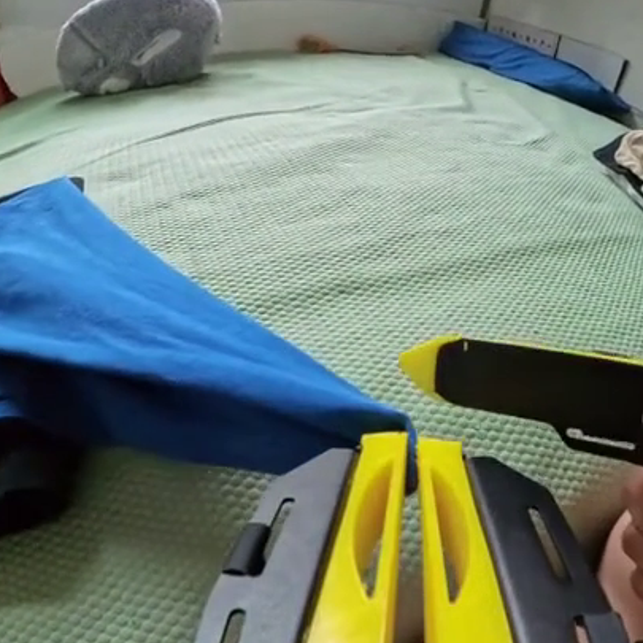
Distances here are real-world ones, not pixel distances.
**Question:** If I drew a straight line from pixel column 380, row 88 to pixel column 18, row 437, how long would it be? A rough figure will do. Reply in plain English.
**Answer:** Between pixel column 380, row 88 and pixel column 18, row 437, the distance is 110 cm.

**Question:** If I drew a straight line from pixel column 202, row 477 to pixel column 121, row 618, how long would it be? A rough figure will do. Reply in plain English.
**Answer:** Between pixel column 202, row 477 and pixel column 121, row 618, the distance is 10 cm.

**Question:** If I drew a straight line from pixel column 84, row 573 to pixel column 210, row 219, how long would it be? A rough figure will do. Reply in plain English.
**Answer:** Between pixel column 84, row 573 and pixel column 210, row 219, the distance is 36 cm.

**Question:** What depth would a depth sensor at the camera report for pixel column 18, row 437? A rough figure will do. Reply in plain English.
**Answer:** Pixel column 18, row 437 sits 23 cm from the camera.

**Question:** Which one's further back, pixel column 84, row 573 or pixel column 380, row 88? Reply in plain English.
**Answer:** For pixel column 84, row 573 versus pixel column 380, row 88, the deeper object is pixel column 380, row 88.

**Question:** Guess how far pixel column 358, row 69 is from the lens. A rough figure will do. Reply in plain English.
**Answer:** Pixel column 358, row 69 sits 130 cm from the camera.

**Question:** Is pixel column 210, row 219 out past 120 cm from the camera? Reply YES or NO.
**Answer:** NO.

